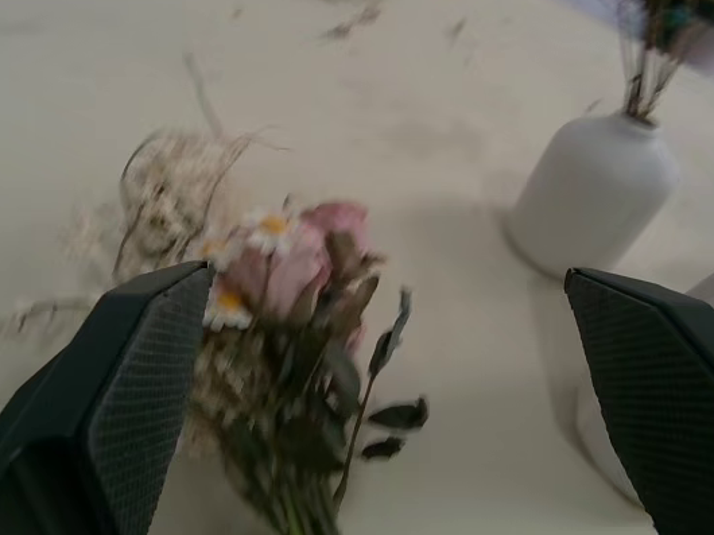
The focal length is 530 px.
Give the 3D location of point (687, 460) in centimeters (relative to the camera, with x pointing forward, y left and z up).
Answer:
(7.0, -4.3, -2.5)

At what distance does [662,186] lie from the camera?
0.274 meters

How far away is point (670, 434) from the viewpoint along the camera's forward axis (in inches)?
2.88

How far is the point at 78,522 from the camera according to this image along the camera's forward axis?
0.063 m

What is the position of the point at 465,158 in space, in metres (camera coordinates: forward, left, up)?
(0.400, -0.081, 0.083)

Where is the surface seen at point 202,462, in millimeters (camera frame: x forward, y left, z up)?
(197, 57, -72)

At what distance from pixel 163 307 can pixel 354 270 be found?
13.2 centimetres

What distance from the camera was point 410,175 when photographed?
0.368 m

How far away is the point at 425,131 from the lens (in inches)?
16.48

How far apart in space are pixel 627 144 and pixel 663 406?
0.800ft

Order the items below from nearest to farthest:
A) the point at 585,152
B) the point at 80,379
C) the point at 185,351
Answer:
1. the point at 80,379
2. the point at 185,351
3. the point at 585,152

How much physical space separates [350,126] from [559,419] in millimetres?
253

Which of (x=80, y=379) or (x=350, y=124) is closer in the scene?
(x=80, y=379)

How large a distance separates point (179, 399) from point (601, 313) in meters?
0.073

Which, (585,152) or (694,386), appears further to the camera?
(585,152)

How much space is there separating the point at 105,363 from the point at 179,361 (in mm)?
22

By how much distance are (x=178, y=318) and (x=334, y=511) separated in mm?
123

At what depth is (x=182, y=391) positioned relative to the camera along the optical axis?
8.8 cm

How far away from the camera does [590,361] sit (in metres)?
0.097

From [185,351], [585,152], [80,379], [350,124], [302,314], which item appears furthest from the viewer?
[350,124]

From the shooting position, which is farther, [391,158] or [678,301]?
[391,158]

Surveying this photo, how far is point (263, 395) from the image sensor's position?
0.610 feet

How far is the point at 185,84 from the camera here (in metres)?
0.391
